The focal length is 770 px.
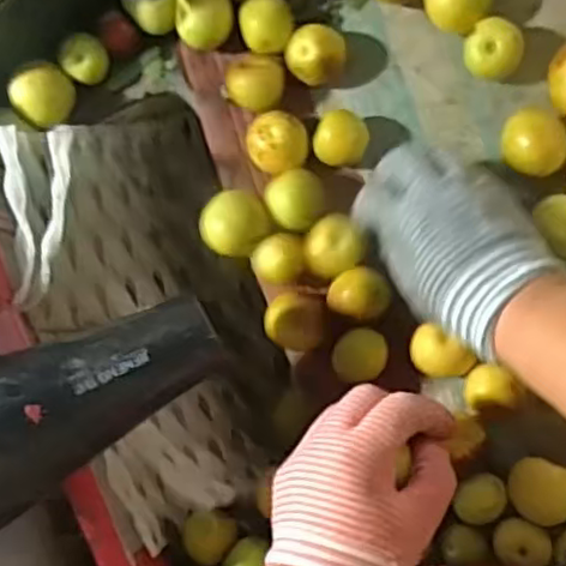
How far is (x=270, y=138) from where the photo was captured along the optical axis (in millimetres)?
478

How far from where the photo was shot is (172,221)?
0.577m

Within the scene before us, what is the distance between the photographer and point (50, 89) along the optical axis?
51.8 centimetres

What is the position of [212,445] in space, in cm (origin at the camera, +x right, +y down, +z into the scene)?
(-4.6, 11.0, 51.2)

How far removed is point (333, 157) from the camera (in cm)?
48.0

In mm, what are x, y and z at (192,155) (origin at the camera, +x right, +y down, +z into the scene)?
(-64, -90, 581)

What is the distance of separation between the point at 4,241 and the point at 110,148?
0.115 meters

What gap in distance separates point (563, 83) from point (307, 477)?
269 millimetres

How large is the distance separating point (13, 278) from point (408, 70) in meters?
0.271

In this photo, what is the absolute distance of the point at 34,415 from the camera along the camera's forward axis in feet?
1.232

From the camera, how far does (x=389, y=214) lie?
42.6cm

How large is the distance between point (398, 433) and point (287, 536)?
0.243ft

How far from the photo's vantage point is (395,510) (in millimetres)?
353

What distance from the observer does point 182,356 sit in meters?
0.403

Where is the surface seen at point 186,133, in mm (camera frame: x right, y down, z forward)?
(-67, -104, 578)

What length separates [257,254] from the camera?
477mm
